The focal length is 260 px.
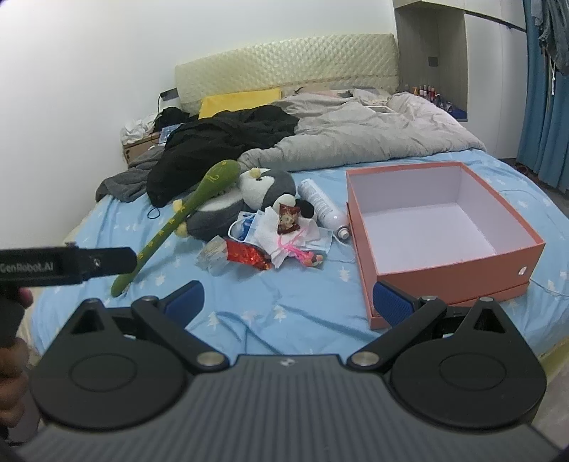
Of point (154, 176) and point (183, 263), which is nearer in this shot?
point (183, 263)

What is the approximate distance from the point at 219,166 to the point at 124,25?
2184 mm

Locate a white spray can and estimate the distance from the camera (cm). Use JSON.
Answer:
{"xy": [325, 208], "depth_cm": 58.6}

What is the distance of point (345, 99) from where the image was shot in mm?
1255

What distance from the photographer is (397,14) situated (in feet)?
4.864

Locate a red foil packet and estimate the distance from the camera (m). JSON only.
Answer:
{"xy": [247, 254], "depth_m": 0.514}

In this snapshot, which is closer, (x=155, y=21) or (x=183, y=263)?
(x=183, y=263)

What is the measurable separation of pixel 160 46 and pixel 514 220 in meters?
2.513

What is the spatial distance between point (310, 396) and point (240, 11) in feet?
7.613

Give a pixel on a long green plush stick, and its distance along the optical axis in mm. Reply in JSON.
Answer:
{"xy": [174, 224], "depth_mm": 570}

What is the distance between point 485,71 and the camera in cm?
131.5

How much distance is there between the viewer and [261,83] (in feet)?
6.131

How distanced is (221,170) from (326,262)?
0.323 m

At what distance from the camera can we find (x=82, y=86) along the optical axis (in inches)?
48.88

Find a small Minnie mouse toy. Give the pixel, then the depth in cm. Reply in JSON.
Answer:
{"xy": [310, 259], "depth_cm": 49.7}

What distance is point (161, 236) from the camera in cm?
55.5

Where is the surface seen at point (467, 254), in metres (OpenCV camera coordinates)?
(0.361, 0.071, 0.445)

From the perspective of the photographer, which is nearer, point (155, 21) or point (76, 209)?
point (76, 209)

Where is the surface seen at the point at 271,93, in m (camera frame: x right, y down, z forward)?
(-0.135, -0.954, 1.833)

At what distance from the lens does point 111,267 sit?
0.478 ft

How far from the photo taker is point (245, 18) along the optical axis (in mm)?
1623

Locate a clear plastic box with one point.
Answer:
[213,258]
